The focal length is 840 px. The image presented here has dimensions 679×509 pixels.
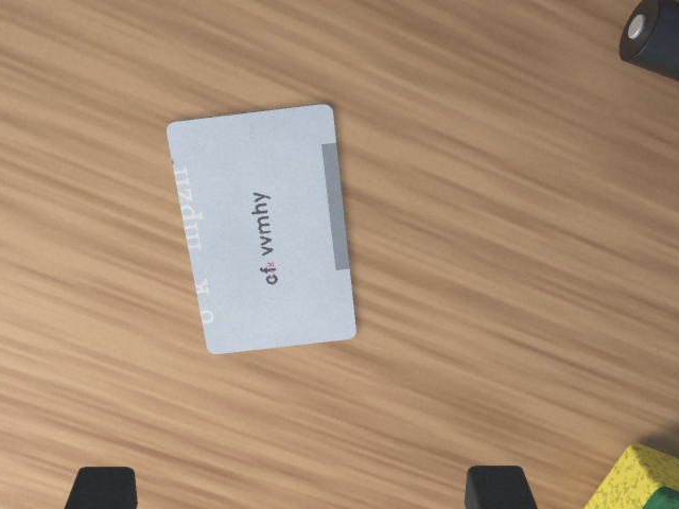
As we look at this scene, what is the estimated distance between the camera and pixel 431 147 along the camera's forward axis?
276 millimetres

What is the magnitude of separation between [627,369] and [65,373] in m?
0.207

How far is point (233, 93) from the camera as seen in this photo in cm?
26.5

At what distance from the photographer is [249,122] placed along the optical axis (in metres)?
0.268

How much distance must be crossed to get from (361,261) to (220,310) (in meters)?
0.053

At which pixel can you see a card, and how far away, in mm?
(265, 227), 282 mm

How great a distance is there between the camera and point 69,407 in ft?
1.006

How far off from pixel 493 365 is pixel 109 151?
0.156 m

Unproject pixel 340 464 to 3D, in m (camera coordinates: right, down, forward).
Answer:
(0.000, 0.081, 0.323)

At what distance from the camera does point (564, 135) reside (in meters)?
0.277

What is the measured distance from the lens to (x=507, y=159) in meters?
0.279

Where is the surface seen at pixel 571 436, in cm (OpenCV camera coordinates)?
(8.9, 7.0, 32.4)

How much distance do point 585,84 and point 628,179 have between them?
3.7 cm

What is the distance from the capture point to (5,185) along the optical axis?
0.893 feet

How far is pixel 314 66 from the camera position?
0.863 ft
